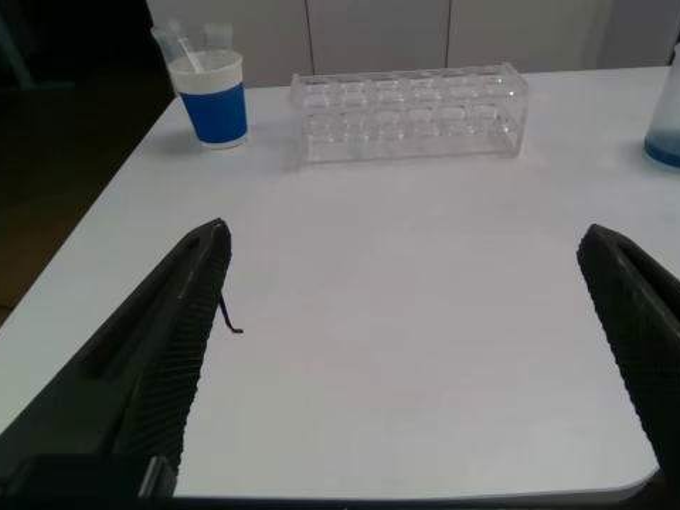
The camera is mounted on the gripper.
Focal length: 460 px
the blue-and-white paper cup at [210, 89] camera distance: 18.8 inches
the blue-and-white paper cup at [210, 89] measured length: 4.1 inches
the blue-and-white paper cup at [210, 89] width across: 2.4 inches
